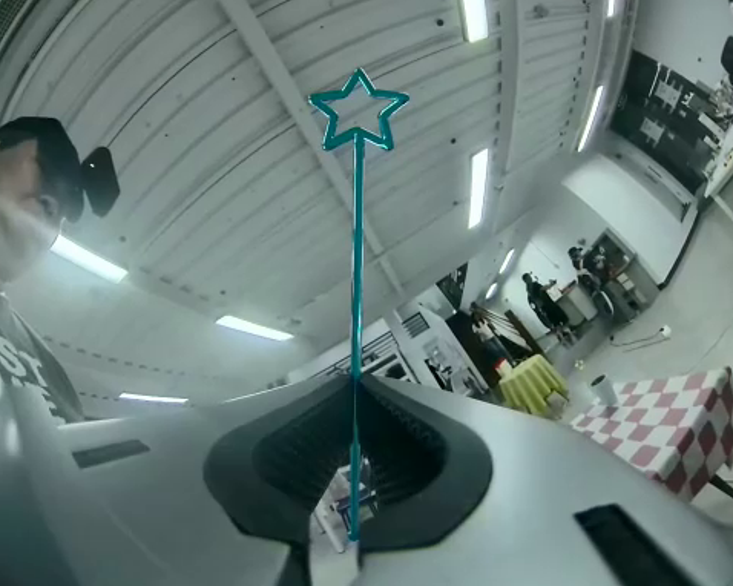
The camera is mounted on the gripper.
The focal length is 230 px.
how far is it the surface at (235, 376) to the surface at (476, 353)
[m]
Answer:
roughly 5.62 m
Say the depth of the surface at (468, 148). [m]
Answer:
roughly 2.13 m
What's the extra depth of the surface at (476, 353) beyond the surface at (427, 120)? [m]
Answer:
roughly 4.13 m
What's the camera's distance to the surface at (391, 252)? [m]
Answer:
roughly 3.17 m
